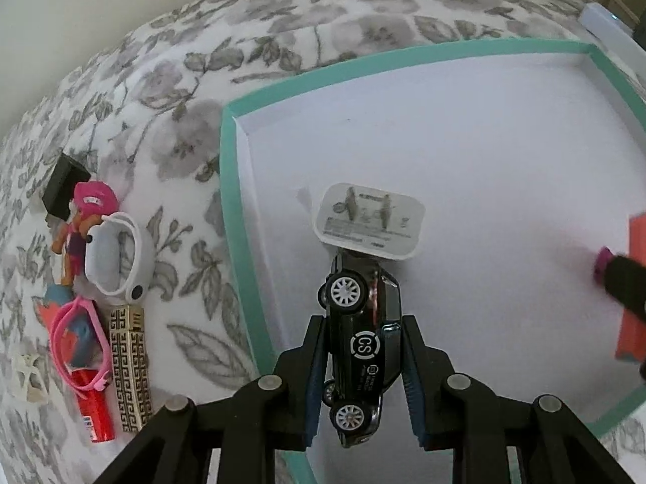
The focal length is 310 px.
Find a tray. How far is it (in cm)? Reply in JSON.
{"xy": [529, 149], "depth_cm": 16.1}
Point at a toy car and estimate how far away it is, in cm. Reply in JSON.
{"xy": [359, 296], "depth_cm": 10.0}
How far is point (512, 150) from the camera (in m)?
0.16
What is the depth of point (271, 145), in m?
0.18
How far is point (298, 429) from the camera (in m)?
0.07
